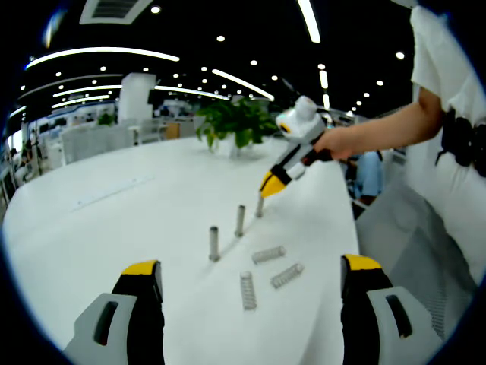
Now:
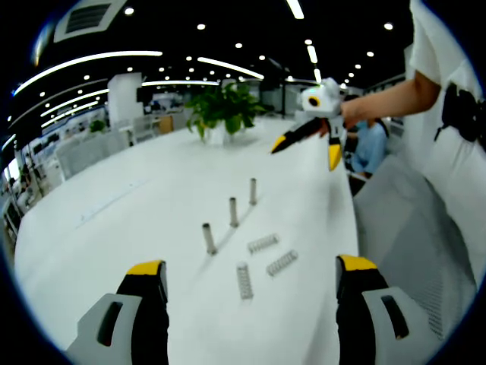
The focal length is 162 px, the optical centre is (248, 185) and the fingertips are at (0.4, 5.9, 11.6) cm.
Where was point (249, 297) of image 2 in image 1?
[252, 308]
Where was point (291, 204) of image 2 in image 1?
[296, 220]
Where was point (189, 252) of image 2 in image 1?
[191, 254]
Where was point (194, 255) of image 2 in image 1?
[195, 259]
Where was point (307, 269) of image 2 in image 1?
[311, 284]
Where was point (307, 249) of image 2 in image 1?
[312, 264]
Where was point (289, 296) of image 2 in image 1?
[293, 309]
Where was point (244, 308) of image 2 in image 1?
[247, 318]
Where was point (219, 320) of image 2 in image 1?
[219, 329]
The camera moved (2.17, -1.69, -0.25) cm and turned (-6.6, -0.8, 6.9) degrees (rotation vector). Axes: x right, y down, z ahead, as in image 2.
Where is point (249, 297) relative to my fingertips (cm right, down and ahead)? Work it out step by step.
Match in image 1: (252, 308)
Lens distortion: too large to triangulate
Depth by eye ≈ 16.8 cm
Right of the camera ≈ 0.1 cm
Down from the camera ≈ 14.0 cm
From the fingertips = (right, down, depth) - fingertips = (0.1, 14.0, 16.8) - (0.4, 5.9, 11.6) = (-0.3, 8.1, 5.2) cm
Between the fingers? no
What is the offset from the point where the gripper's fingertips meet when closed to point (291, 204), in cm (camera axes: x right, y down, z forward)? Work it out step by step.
Match in image 1: (296, 220)
Lens distortion: small
Corrected for the turn = (296, 220) rotated by (6.6, 0.8, -6.9) degrees = (300, 195)
Shift in x = 300 - 291 = 9 px, too small to triangulate
Depth by eye ≈ 34.4 cm
Right of the camera ≈ 9.4 cm
Down from the camera ≈ 4.0 cm
From the fingertips = (right, down, depth) - fingertips = (9.4, 4.0, 34.4) - (0.4, 5.9, 11.6) = (9.0, -1.9, 22.8) cm
Between the fingers? no
